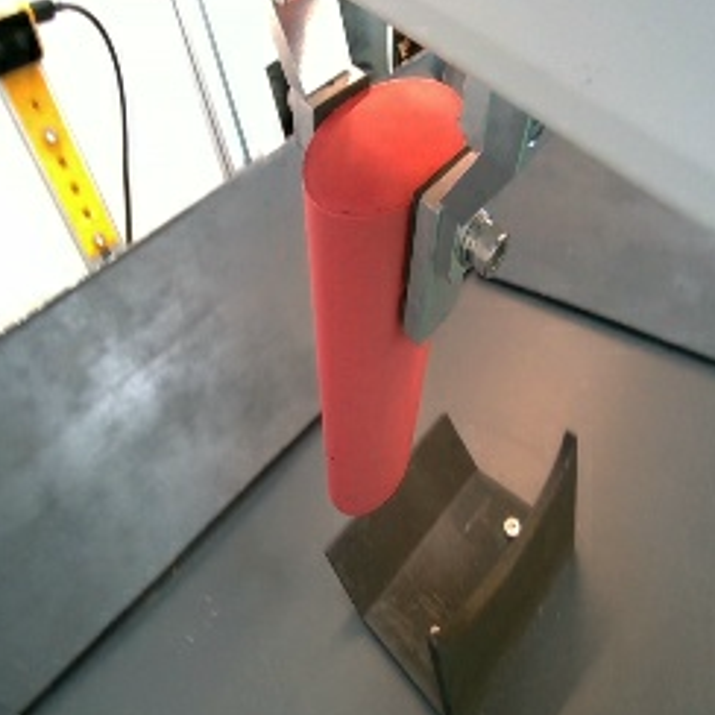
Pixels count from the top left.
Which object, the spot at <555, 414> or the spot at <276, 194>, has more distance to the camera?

The spot at <276, 194>.

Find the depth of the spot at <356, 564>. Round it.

30 centimeters.

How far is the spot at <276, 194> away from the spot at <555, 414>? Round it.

31 centimeters.

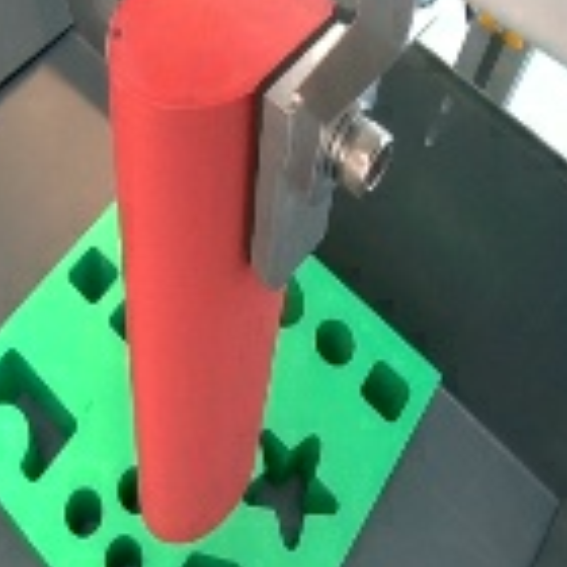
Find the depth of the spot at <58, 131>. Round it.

51 centimeters.

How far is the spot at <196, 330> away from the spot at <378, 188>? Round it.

32 centimeters.

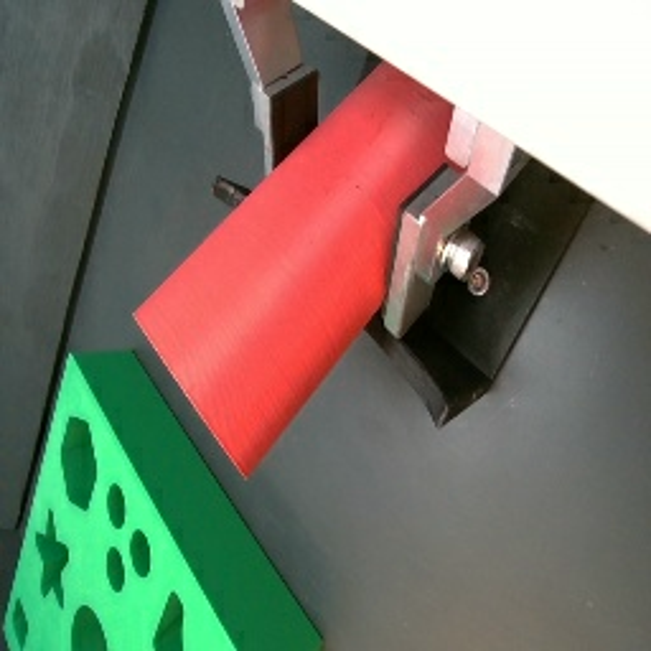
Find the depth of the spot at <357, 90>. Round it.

15 centimeters.

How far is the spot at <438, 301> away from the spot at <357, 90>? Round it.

8 centimeters.

